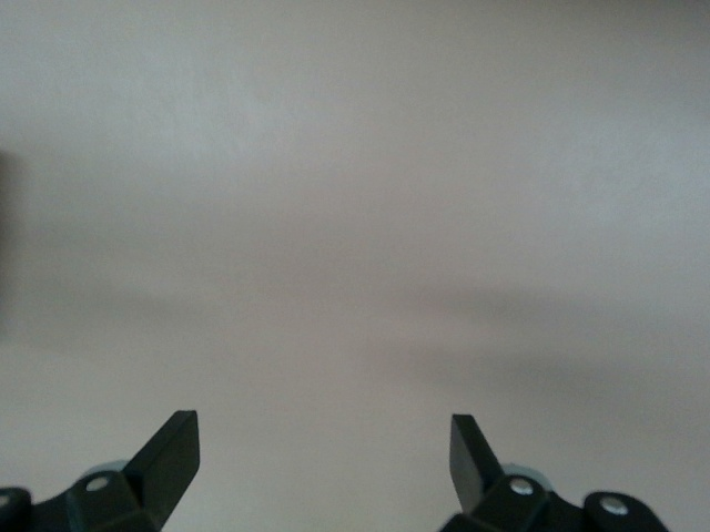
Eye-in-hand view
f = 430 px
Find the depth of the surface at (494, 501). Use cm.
10.0cm
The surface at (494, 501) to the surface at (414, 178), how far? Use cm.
42.2cm
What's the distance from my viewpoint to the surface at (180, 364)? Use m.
0.542m
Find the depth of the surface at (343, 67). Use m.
0.472m
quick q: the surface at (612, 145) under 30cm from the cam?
nope
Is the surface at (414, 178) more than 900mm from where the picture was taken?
nope
